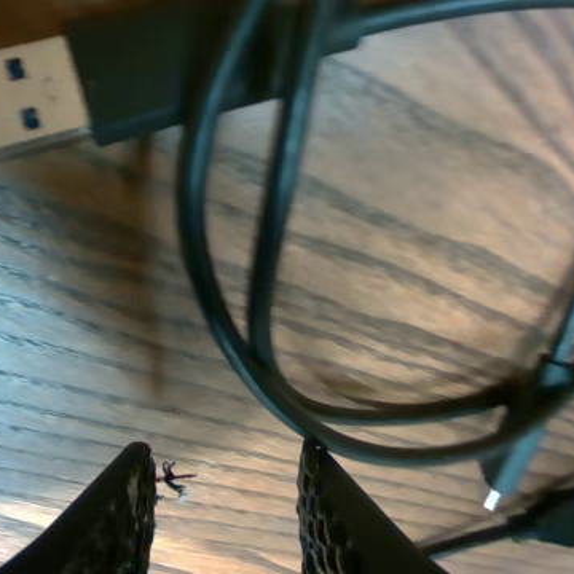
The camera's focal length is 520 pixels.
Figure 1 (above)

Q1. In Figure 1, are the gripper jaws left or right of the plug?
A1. right

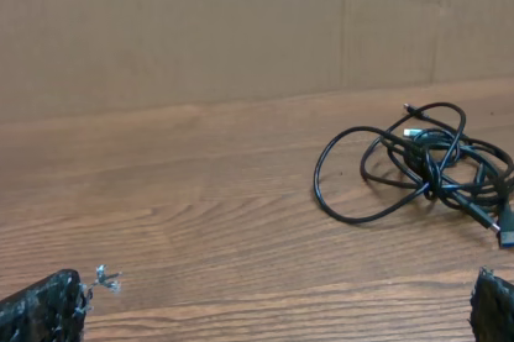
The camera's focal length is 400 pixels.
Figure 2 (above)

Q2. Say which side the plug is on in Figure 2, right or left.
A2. right

